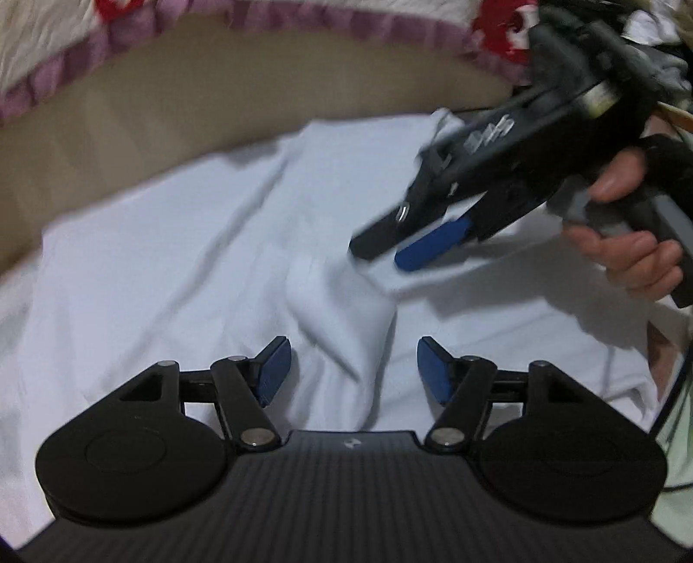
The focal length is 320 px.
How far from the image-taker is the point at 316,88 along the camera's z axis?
0.41 metres

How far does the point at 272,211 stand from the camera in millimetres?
304

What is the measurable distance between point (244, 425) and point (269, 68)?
42.1 centimetres

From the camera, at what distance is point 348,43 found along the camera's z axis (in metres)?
0.37

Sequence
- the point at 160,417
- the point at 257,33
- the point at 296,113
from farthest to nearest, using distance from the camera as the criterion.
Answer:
1. the point at 296,113
2. the point at 257,33
3. the point at 160,417

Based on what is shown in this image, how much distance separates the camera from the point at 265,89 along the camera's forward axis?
37.0 centimetres

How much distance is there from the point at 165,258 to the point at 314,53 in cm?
32.3

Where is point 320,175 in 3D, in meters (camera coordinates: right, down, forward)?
(-0.034, -0.106, 0.352)

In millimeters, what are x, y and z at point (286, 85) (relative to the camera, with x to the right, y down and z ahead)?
(-86, -249, 382)

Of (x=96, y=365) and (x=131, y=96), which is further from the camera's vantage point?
(x=131, y=96)

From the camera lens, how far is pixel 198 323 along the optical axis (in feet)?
0.68

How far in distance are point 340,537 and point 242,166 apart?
0.40 meters

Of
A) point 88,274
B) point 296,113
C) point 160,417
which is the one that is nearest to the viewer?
point 160,417

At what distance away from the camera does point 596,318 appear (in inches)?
8.01

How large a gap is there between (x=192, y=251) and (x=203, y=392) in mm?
202

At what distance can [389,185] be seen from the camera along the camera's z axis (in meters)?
0.34

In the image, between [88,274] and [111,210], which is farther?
[111,210]

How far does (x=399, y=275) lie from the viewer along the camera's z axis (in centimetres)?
24.0

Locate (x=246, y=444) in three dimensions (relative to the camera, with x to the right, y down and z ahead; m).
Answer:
(-0.022, 0.037, 0.059)

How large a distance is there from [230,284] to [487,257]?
20.7 cm

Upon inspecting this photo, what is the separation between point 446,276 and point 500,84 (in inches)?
21.61

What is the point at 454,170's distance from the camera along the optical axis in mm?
126
